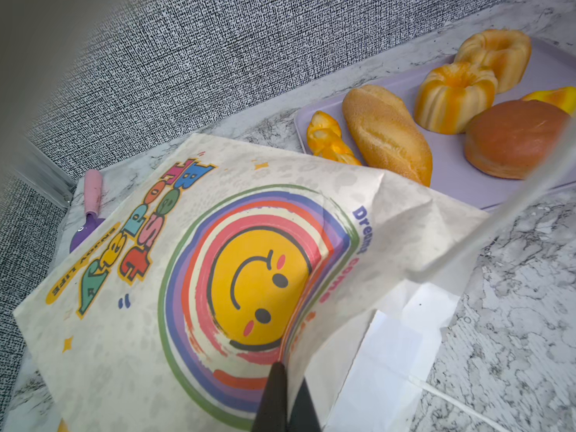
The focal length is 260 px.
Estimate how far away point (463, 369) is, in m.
0.207
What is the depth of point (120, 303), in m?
0.160
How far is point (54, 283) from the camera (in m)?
0.198
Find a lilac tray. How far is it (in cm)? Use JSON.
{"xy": [555, 69], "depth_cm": 36.2}
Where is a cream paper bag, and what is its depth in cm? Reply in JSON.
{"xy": [256, 243], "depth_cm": 14.8}
